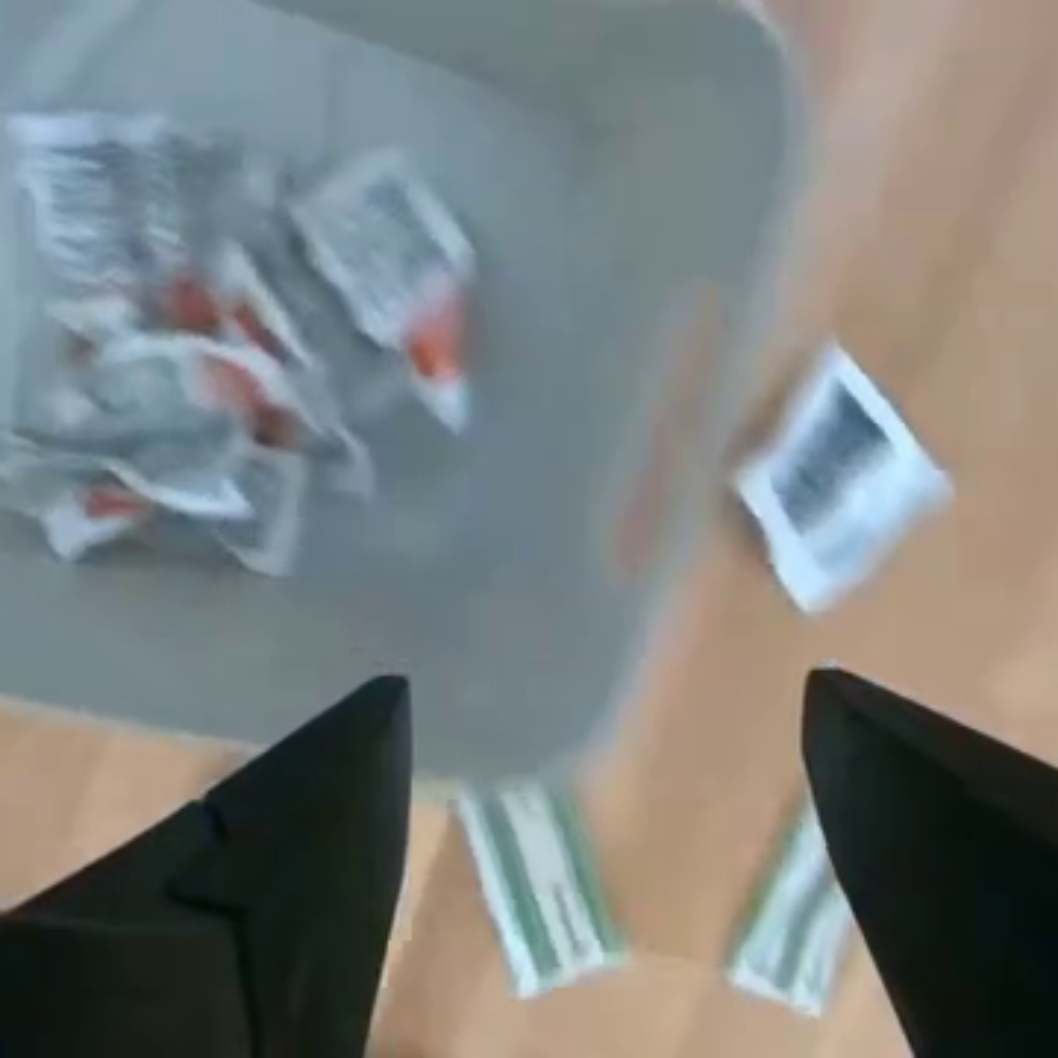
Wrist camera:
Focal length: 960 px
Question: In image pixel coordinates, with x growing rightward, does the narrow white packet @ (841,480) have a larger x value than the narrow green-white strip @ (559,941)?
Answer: yes

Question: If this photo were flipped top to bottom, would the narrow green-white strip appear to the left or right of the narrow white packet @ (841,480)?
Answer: left

